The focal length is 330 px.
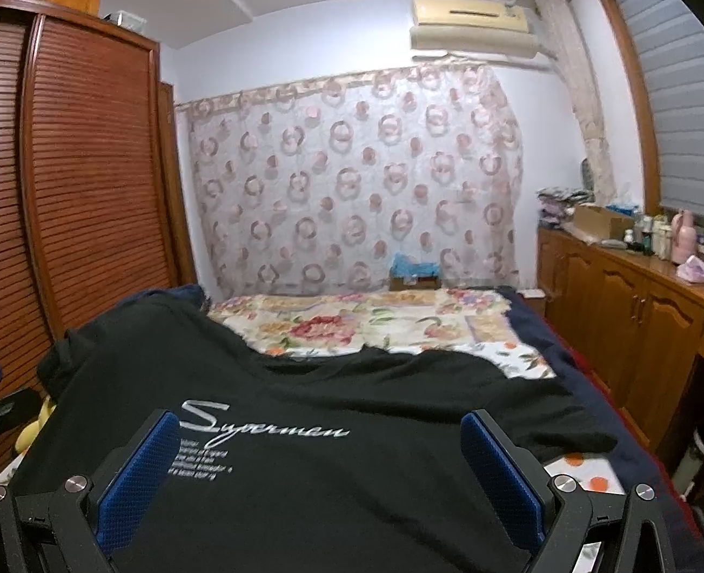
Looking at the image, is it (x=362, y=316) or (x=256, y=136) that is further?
(x=256, y=136)

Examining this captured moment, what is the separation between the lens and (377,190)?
6.753 feet

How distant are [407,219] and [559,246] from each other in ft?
3.13

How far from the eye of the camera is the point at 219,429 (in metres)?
0.29

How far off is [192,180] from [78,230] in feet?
4.85

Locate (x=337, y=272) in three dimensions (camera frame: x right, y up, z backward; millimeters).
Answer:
(-94, 88, -2208)

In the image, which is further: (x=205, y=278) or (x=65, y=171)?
(x=205, y=278)

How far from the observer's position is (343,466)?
241 mm

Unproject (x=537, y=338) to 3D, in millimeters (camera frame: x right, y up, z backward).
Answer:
(601, -152, -964)

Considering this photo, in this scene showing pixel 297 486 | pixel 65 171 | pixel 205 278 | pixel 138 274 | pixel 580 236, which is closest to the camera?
pixel 297 486

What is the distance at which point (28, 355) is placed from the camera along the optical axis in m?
0.60

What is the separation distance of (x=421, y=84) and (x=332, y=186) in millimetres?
900

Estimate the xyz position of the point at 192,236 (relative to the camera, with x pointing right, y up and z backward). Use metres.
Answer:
(-1.147, 0.387, -2.248)

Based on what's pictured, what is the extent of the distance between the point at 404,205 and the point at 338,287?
2.245ft

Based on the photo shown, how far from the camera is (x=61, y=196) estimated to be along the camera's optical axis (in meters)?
0.73

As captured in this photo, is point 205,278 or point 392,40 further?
point 205,278

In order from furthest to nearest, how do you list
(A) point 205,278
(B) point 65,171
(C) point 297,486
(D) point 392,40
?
(A) point 205,278 → (D) point 392,40 → (B) point 65,171 → (C) point 297,486

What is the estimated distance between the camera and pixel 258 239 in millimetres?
2221

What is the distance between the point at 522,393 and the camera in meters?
0.29

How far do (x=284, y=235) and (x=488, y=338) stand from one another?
155.7 centimetres

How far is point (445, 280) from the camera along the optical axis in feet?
6.86

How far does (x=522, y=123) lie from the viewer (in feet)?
5.92

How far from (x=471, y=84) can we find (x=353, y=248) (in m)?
1.36
